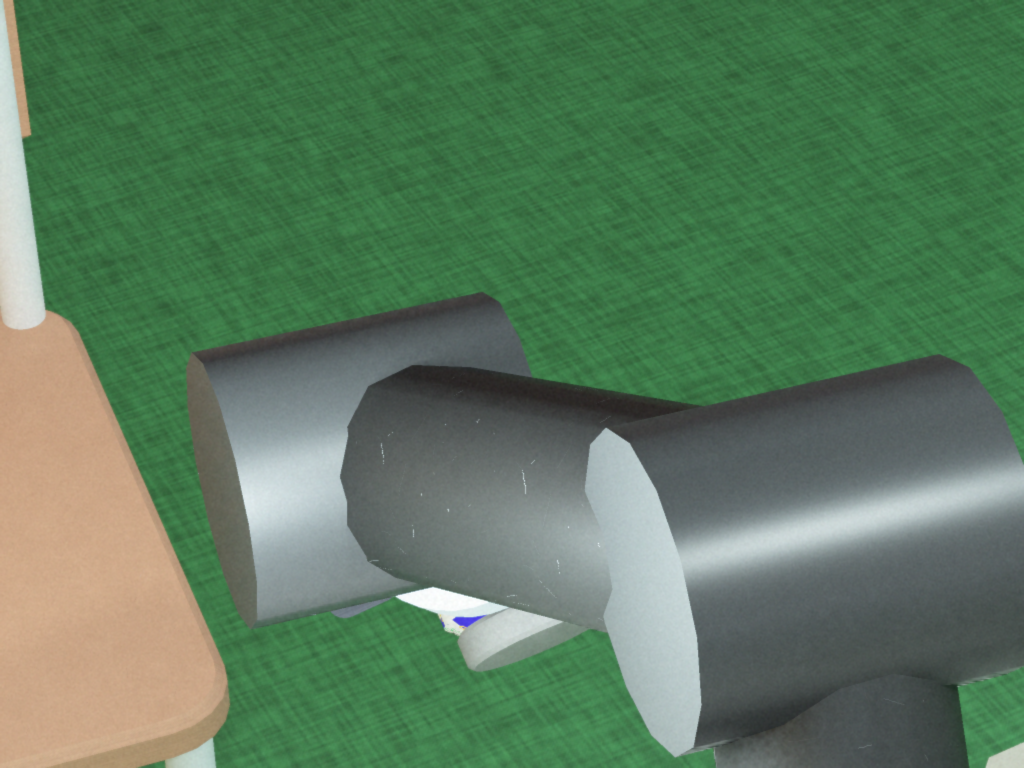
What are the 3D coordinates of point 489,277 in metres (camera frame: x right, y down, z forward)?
(-0.020, -0.097, 2.798)

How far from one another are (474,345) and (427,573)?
0.269 feet

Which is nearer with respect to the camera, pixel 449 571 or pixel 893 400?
pixel 893 400

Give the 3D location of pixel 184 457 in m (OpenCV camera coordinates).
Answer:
(-0.277, 0.062, 2.601)

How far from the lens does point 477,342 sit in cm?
100.6

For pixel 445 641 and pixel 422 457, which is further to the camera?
pixel 445 641

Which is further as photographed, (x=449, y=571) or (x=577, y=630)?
(x=577, y=630)

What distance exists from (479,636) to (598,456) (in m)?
0.358

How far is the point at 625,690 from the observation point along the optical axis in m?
2.369

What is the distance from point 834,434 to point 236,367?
0.239 metres

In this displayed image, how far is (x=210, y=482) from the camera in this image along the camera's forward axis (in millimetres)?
1040

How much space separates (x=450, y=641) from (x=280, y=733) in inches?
6.39

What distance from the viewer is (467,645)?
1.226 m

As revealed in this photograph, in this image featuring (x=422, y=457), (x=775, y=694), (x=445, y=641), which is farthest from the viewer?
(x=445, y=641)

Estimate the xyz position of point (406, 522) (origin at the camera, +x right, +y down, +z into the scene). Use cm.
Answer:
(-3.3, 4.3, 96.0)

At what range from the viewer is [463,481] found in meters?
0.936

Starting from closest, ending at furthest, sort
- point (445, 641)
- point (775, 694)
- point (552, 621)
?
point (775, 694), point (552, 621), point (445, 641)

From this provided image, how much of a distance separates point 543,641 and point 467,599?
94mm

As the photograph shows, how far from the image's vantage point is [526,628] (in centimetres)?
120.9

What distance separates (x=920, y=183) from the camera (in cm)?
290.6

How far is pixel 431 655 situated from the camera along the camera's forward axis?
2403 mm

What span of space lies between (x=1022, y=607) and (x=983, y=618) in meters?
0.012

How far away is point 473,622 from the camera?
1223mm
